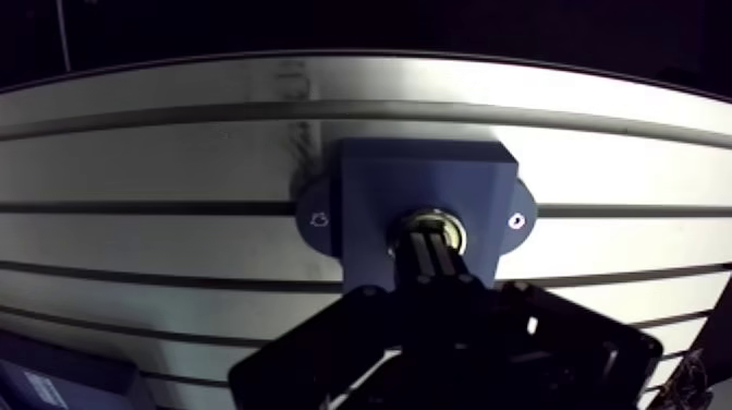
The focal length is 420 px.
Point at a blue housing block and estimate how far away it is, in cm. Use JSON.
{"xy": [425, 180], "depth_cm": 17.1}
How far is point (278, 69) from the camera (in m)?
0.17
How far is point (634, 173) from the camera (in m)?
0.19
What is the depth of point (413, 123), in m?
0.18
